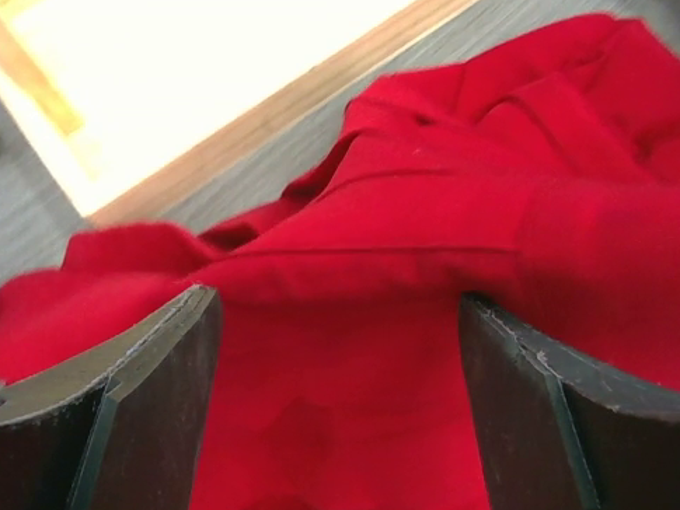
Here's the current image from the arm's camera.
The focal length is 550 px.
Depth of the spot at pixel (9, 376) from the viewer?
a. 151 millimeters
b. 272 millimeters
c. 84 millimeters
b.
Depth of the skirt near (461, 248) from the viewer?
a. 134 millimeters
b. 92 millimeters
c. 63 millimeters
a.
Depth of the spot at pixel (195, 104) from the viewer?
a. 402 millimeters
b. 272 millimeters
a.
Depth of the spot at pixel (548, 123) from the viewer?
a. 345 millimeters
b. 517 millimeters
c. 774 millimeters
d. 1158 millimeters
a.
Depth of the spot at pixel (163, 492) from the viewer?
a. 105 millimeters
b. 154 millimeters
a.
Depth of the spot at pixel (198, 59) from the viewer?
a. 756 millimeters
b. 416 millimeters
b.
